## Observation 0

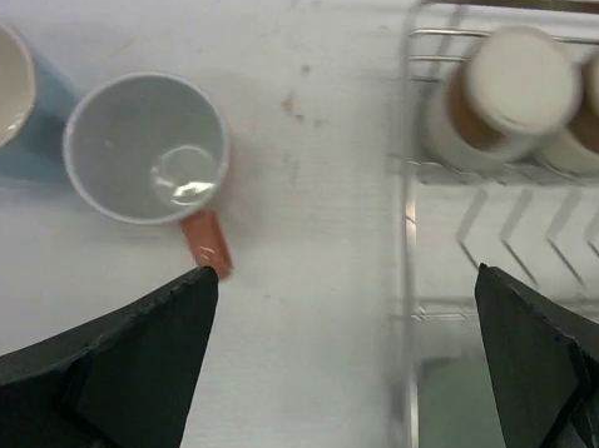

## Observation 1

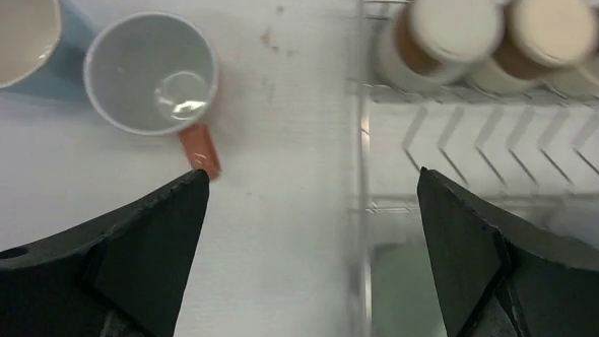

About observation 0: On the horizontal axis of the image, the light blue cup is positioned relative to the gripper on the left.
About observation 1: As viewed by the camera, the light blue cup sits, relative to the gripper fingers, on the left.
